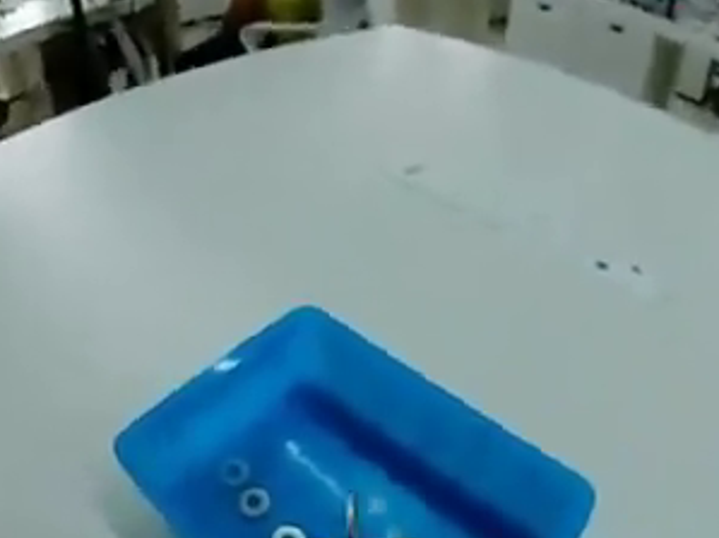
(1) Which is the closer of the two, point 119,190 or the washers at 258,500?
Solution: the washers at 258,500
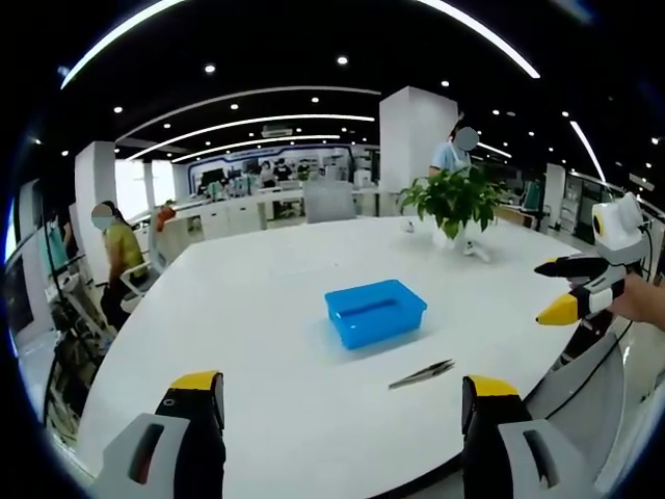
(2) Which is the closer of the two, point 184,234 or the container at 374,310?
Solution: the container at 374,310
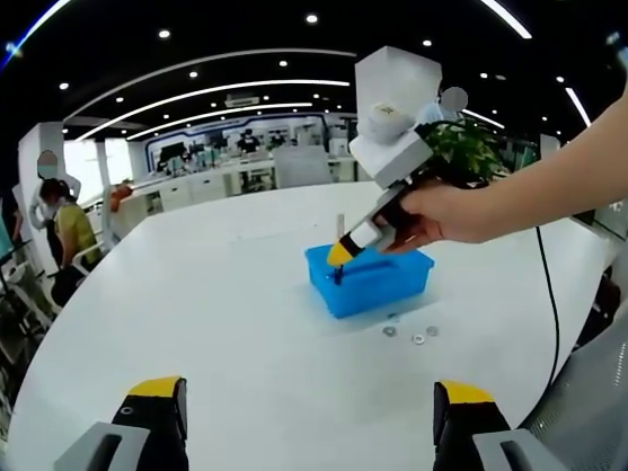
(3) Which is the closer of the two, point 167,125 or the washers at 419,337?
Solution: the washers at 419,337
